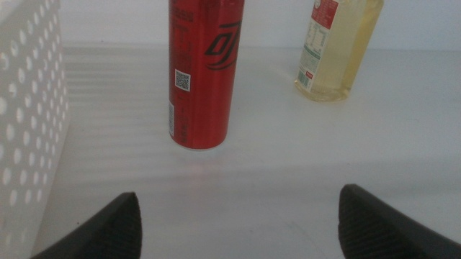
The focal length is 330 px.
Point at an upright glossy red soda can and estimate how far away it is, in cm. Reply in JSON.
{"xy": [204, 72], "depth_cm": 25.0}
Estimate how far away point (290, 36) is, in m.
0.525
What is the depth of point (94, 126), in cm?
33.2
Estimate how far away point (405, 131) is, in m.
0.392
